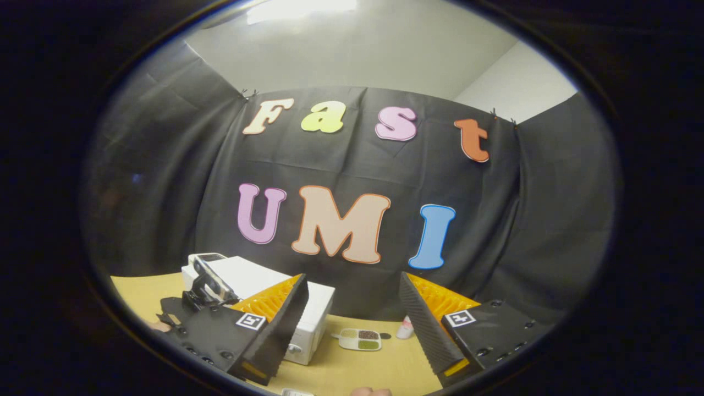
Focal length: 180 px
Report the point-to-point distance between the spot at pixel x=468, y=281 and the spot at pixel x=348, y=76. Answer in centimetres.

209.8 cm

Report the point-to-point distance between the spot at pixel x=352, y=266 and the spot at pixel x=370, y=151. Answer in centimetres.

53.1 cm

Report the point-to-point distance between the spot at pixel x=286, y=169 and the spot at pixel x=416, y=180. Answer in centimetres.

55.4 cm

Depth reading at the spot at pixel x=465, y=242? Answer in centimetres.

59.7 cm

Is the spot at pixel x=370, y=151 nearer the camera than the spot at pixel x=348, y=76, or is it the reverse?

the spot at pixel x=370, y=151

Please report the distance between the lens and the spot at pixel x=352, y=266. Answer in centimetres.

64.9 cm

From the camera, how far is the spot at pixel x=416, y=180? Answer in centimetres.

65.4 cm

Can you tell how far the spot at pixel x=468, y=281 is from the camera? Answer in centimetres.

59.3 cm

